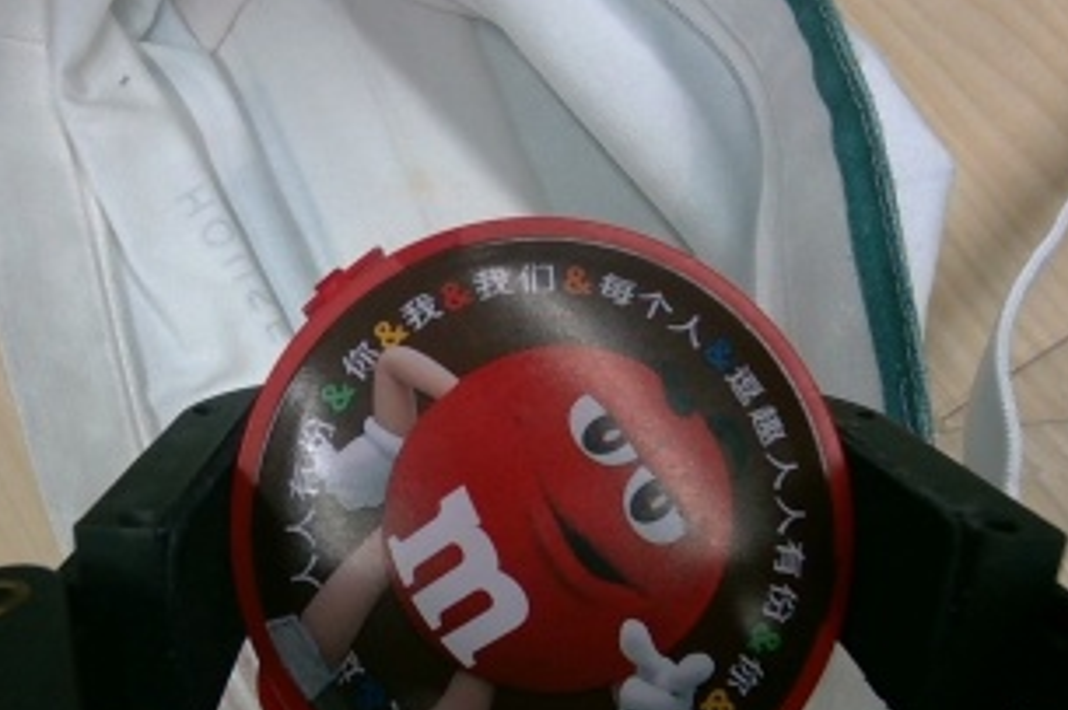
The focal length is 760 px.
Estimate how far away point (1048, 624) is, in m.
0.06
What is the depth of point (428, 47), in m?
0.24
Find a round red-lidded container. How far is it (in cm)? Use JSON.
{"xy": [544, 508], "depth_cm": 6.6}
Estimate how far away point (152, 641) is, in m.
0.06
